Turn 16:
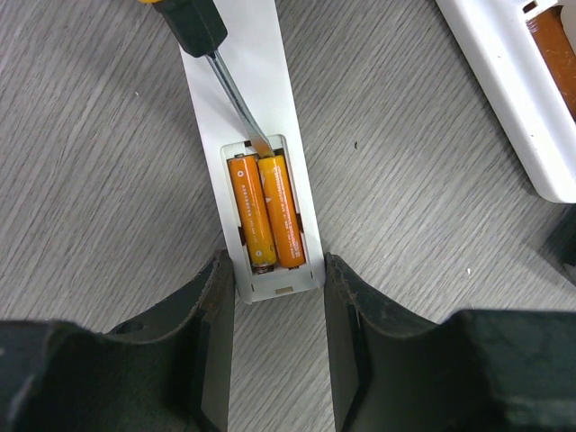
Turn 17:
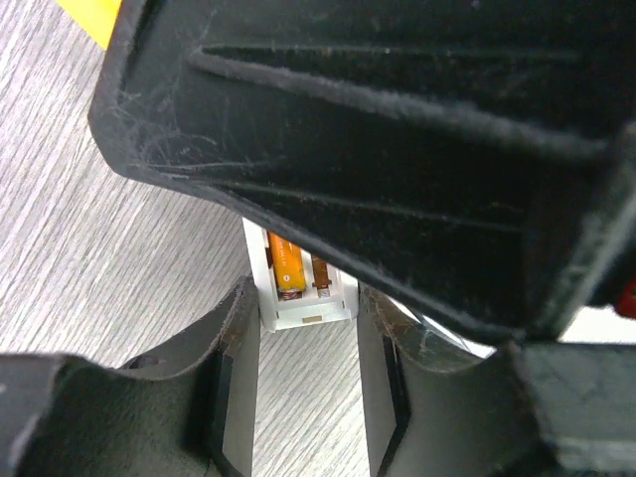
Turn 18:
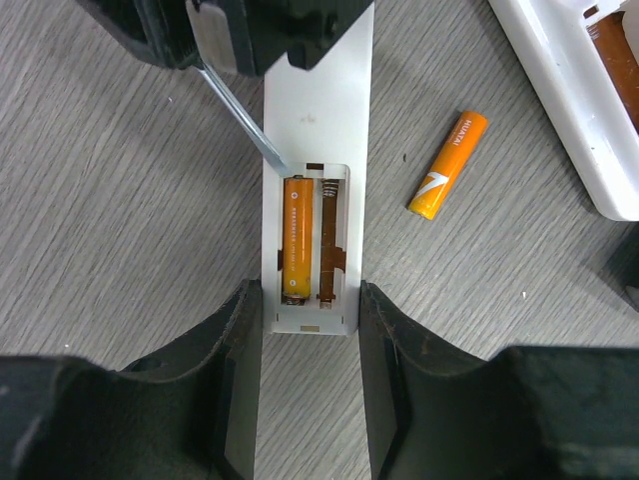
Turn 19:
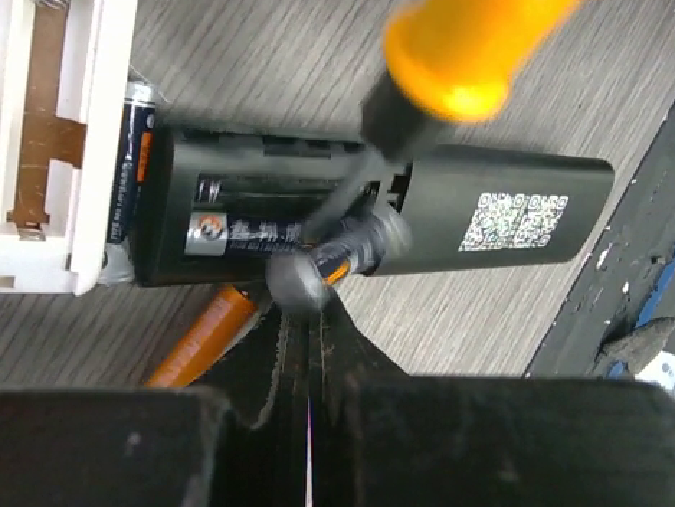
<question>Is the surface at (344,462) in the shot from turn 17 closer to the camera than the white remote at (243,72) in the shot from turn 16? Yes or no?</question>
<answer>No.</answer>
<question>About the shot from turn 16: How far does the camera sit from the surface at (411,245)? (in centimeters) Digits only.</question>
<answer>15.6</answer>
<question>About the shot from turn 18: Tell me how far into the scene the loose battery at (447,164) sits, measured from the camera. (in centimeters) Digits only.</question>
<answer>14.6</answer>
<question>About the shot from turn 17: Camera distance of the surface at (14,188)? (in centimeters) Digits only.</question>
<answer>14.2</answer>
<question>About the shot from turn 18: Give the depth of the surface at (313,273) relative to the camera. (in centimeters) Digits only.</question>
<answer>14.3</answer>
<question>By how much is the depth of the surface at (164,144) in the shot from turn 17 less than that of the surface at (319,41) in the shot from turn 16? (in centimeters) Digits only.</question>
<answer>7.6</answer>
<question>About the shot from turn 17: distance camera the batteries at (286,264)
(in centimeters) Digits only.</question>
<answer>13.3</answer>
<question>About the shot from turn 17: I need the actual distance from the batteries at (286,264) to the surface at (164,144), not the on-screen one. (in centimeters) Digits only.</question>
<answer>7.4</answer>
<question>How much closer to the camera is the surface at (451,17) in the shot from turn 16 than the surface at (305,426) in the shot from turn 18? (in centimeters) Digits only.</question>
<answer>3.3</answer>
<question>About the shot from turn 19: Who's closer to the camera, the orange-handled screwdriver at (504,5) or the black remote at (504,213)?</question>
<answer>orange-handled screwdriver</answer>
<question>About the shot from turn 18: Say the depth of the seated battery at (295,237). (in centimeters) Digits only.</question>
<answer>13.8</answer>
